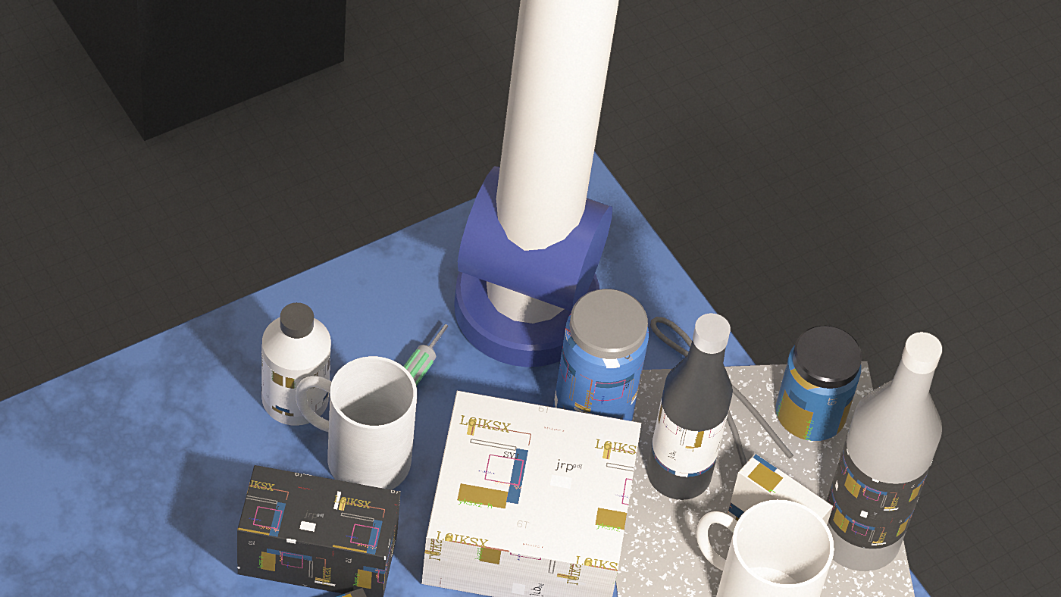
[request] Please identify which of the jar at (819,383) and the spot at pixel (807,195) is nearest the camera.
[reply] The jar at (819,383)
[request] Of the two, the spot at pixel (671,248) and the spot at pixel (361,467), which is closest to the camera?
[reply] The spot at pixel (361,467)
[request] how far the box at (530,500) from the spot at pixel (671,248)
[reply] 1.23 m
